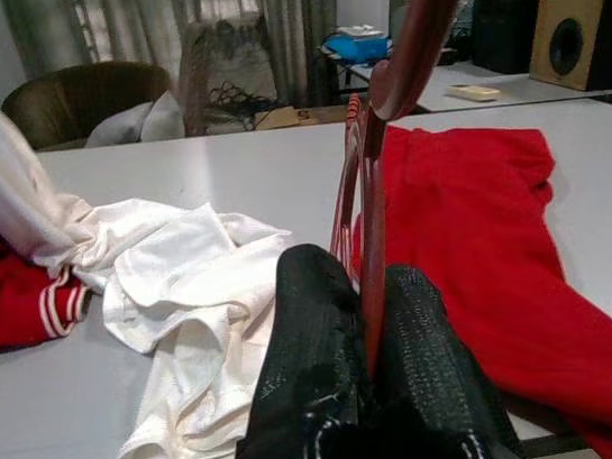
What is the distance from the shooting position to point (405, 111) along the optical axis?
0.212ft

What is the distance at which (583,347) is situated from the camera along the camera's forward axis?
9.33 inches

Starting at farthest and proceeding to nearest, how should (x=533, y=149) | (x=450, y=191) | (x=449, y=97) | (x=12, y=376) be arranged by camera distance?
(x=449, y=97)
(x=533, y=149)
(x=450, y=191)
(x=12, y=376)

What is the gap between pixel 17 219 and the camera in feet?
1.177

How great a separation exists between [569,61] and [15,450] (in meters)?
1.108

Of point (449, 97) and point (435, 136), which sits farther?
point (449, 97)

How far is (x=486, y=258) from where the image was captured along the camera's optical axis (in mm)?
323

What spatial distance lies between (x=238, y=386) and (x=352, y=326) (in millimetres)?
196

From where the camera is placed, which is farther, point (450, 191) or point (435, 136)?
point (435, 136)

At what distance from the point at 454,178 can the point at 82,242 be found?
331mm

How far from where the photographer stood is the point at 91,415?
260 mm

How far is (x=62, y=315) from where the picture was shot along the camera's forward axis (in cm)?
33.5

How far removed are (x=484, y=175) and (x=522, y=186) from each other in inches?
1.36

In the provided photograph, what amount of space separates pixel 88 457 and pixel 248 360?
0.308 ft

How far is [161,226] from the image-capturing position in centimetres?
38.2

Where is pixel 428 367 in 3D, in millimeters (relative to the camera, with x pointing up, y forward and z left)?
(-18, 60, -16)

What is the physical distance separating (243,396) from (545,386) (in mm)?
152

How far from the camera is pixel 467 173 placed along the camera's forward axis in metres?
0.426

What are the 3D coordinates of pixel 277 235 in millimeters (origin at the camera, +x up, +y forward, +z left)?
(-5, 349, 21)

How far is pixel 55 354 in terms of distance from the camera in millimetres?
314

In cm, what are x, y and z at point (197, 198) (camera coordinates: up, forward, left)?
(3.8, 56.8, 13.4)

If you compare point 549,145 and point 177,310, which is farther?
point 549,145

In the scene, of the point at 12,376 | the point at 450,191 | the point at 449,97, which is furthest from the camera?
the point at 449,97
